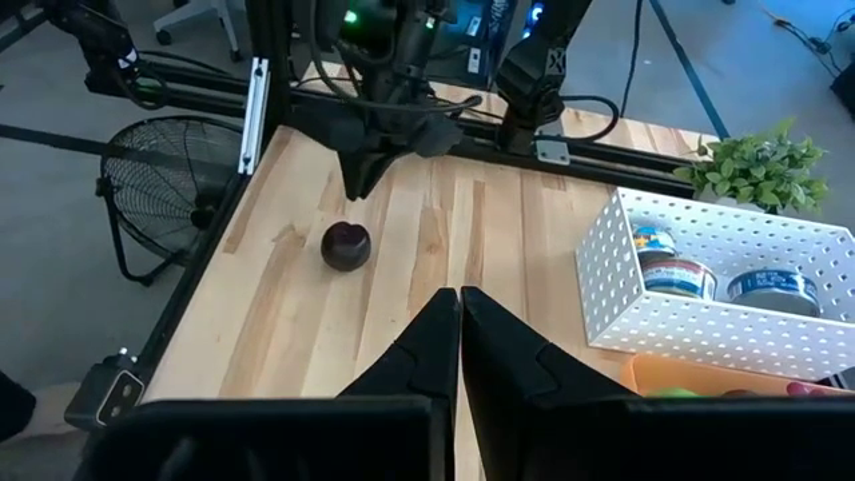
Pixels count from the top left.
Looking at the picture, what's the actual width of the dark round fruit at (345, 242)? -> 5.5 centimeters
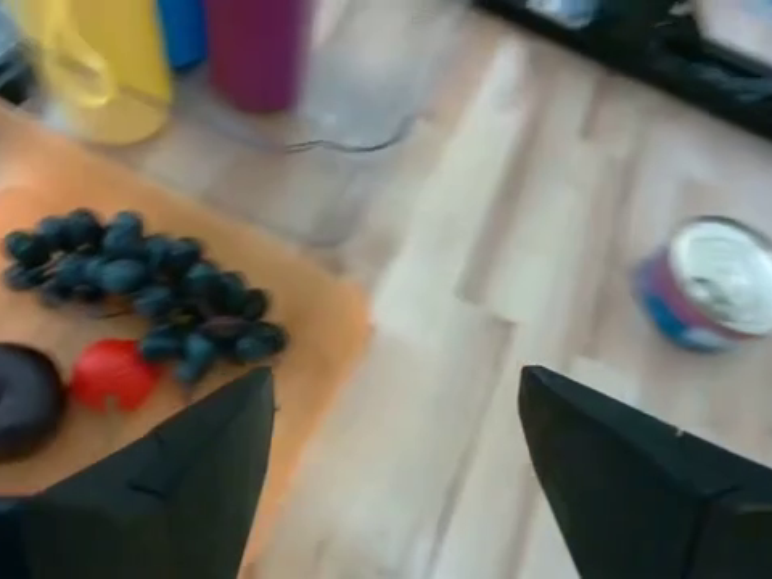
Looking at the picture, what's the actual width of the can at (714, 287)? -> 9.2 centimeters
